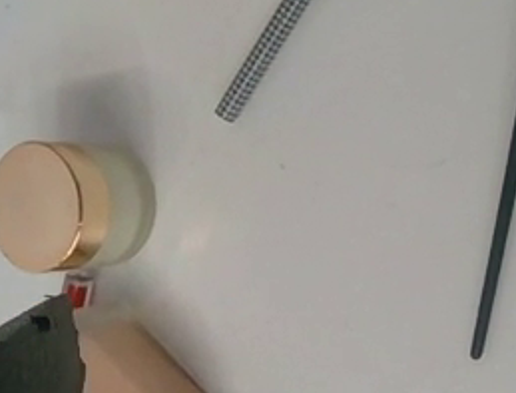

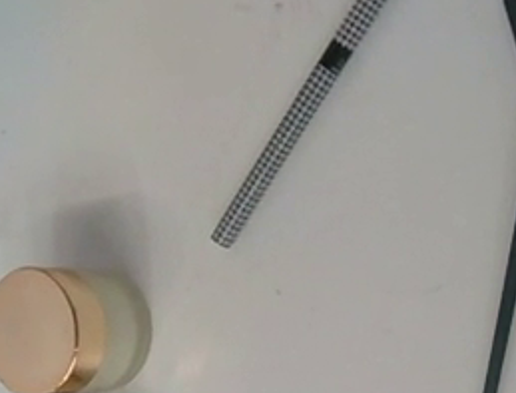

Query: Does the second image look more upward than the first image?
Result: Yes
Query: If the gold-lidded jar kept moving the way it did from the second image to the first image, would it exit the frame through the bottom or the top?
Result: The top
